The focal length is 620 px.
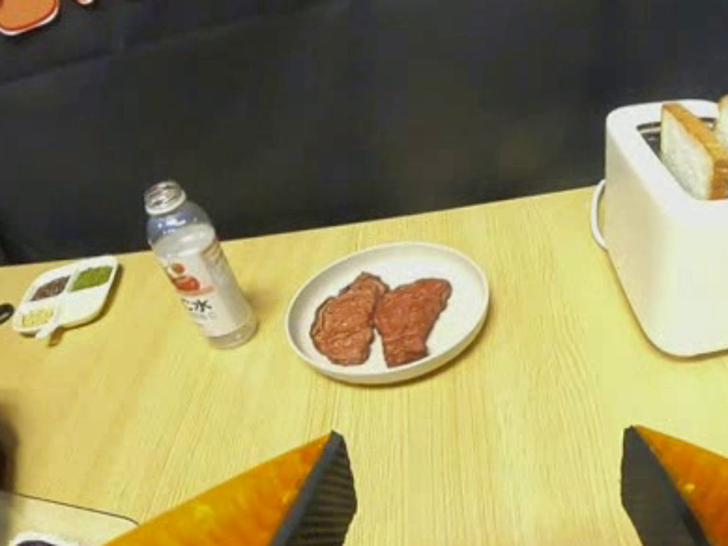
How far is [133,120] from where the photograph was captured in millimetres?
760

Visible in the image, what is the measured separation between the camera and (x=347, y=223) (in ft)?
2.731

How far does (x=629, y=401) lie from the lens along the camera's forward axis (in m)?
0.420

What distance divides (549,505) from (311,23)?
60.8 centimetres

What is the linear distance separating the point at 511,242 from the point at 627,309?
0.584 ft

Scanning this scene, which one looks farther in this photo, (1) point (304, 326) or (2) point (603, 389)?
(1) point (304, 326)

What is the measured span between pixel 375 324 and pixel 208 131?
1.274ft

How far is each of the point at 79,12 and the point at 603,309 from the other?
29.09 inches

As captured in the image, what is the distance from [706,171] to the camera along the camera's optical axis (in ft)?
1.156

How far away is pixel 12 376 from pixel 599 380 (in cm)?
66.6

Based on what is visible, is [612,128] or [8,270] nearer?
[612,128]

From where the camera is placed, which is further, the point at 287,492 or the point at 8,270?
the point at 8,270

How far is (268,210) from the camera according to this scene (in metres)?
0.833

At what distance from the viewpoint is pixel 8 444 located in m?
0.550

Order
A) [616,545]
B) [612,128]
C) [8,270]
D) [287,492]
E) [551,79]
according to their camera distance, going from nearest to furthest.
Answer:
[287,492], [616,545], [612,128], [551,79], [8,270]

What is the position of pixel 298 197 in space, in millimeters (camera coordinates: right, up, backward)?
(-91, 114, -812)

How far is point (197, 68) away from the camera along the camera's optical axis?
27.45 inches

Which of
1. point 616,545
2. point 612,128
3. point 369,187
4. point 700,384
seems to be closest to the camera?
point 616,545

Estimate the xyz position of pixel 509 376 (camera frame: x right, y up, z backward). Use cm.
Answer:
(11.7, -10.0, -48.4)

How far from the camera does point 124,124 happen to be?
0.765 m

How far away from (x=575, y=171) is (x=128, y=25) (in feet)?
2.043

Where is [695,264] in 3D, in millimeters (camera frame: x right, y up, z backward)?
(222, 0, -363)

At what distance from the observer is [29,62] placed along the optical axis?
0.711 metres
